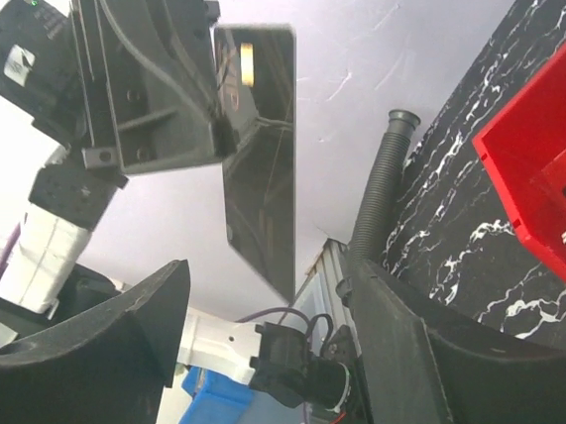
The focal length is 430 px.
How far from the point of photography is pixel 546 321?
1.178 ft

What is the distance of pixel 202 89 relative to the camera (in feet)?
0.584

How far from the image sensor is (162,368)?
0.361 feet

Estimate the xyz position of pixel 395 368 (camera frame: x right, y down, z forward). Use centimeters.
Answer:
(2.5, 3.5, 9.6)

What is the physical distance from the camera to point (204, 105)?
169mm

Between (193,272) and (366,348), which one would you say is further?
(193,272)

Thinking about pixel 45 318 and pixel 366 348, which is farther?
pixel 45 318

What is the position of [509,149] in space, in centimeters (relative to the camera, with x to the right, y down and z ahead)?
(21.4, -6.0, 40.9)

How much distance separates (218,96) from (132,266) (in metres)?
0.757

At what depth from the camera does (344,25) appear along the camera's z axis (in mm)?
658

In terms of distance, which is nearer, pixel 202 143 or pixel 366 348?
pixel 366 348

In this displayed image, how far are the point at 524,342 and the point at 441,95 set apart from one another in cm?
68.1

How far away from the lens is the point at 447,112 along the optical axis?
0.644m

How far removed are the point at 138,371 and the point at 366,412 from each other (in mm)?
500

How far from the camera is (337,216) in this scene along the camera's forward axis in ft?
2.701

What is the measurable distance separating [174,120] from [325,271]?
2.184ft

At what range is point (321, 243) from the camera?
85.7 centimetres

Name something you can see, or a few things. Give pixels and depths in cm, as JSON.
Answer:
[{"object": "card", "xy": [261, 168], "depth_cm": 17.1}]
